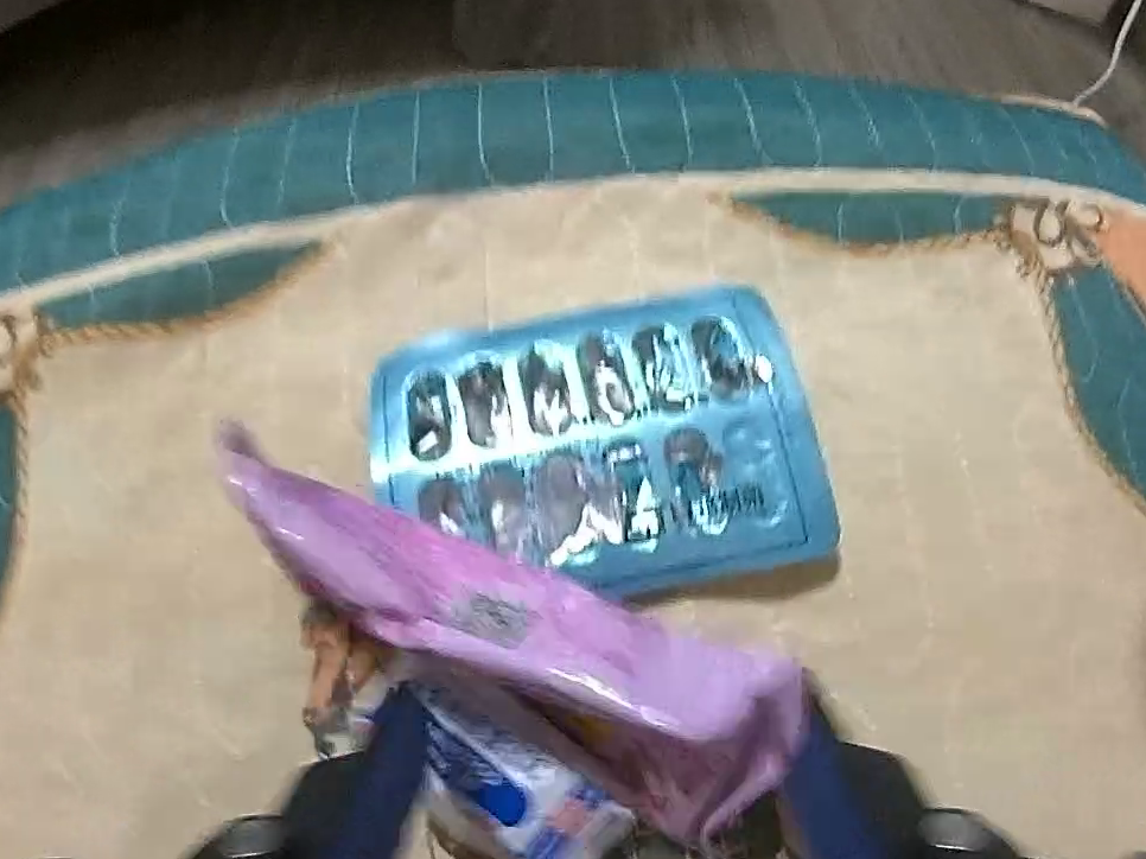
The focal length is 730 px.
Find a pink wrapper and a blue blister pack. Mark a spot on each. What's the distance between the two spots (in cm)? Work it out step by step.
Pink wrapper: pixel (685, 731), depth ≈ 10.7 cm
Blue blister pack: pixel (638, 447), depth ≈ 15.5 cm
Gap across the image ≈ 4.7 cm
Depth gap = 15.5 - 10.7 = 4.8 cm
Total distance = √(gap across the image² + depth gap²) = √(4.7² + 4.8²) = 6.7 cm
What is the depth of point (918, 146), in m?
0.191
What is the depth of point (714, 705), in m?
0.107
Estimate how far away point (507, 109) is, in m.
0.185
